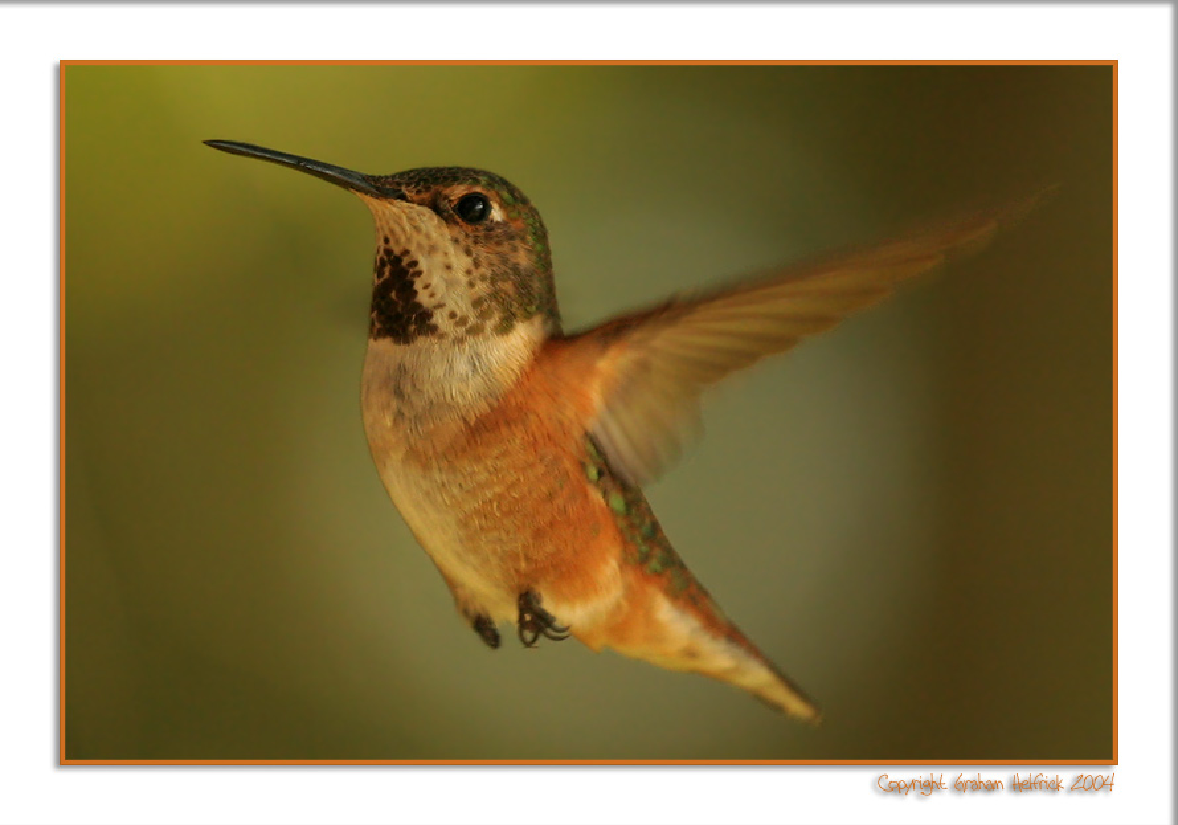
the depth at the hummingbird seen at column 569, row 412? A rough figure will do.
143 mm

